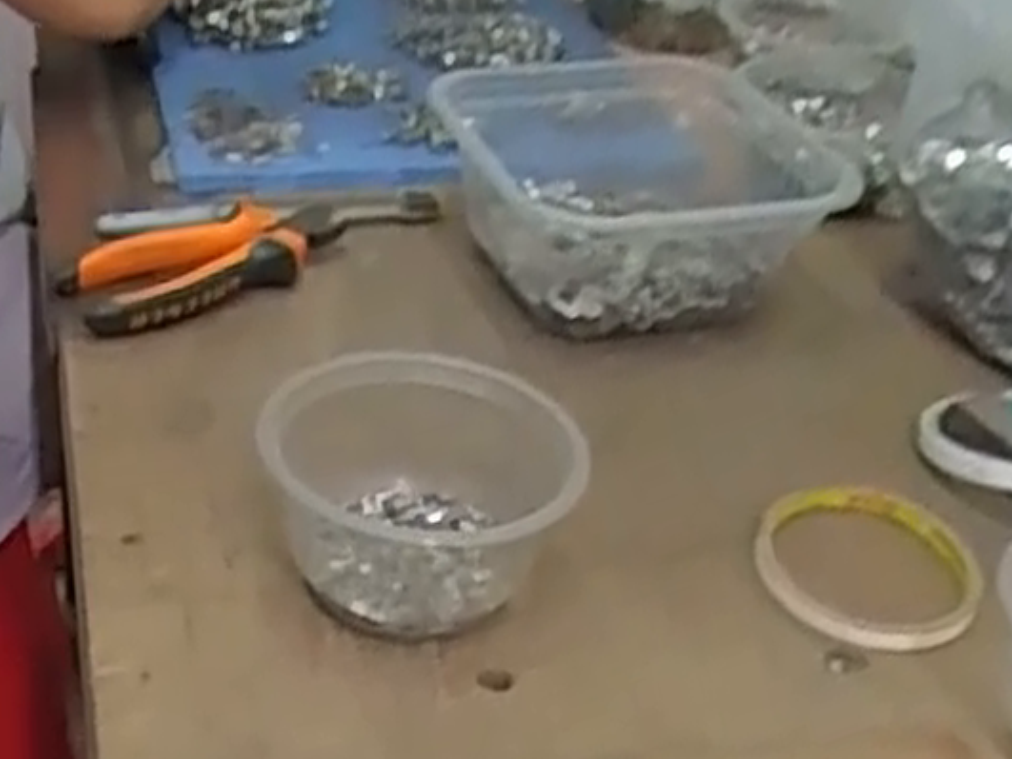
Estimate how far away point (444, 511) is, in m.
0.53
